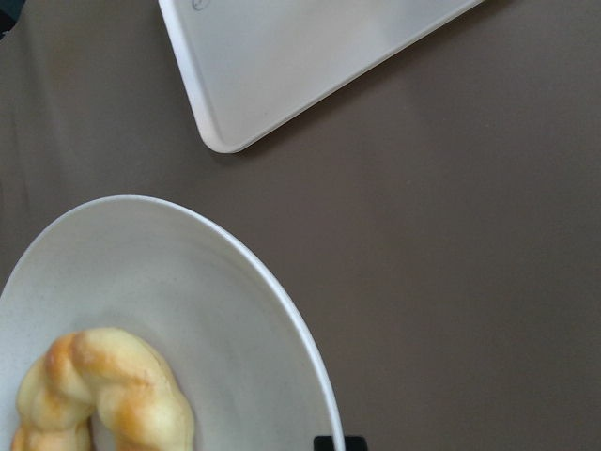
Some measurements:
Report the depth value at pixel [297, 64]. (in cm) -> 35.3
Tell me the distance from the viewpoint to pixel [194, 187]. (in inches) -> 15.5
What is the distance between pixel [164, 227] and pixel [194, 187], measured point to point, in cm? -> 22.0
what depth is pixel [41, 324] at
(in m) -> 0.215
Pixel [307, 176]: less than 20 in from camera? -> Yep
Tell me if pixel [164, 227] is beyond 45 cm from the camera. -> Nope
